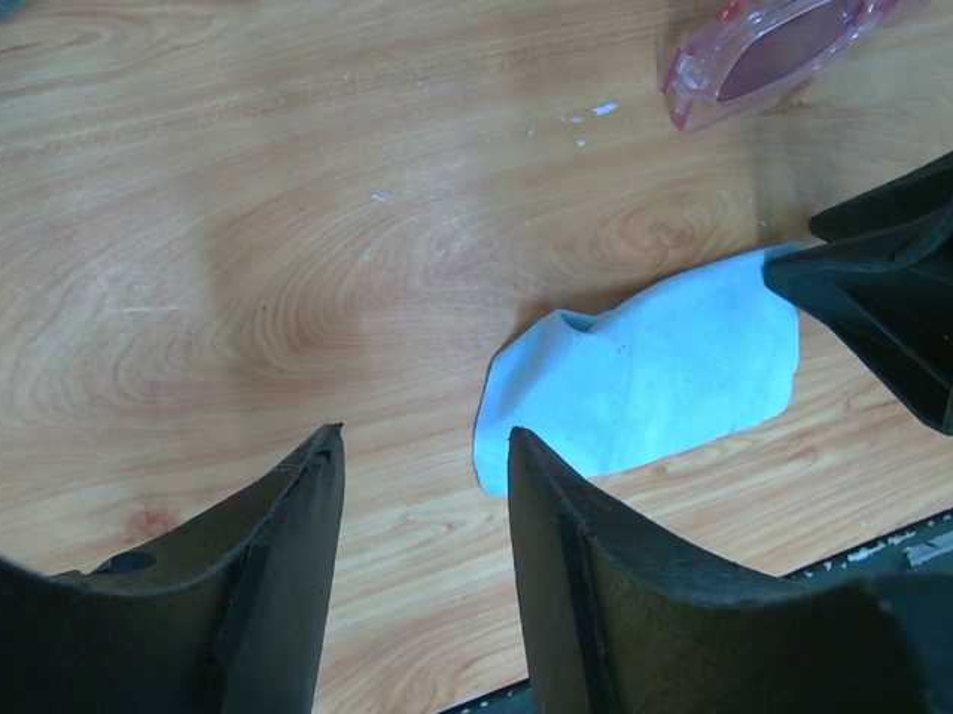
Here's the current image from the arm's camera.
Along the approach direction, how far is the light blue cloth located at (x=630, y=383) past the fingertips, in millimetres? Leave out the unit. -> 56
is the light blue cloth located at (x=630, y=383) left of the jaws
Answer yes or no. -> No.
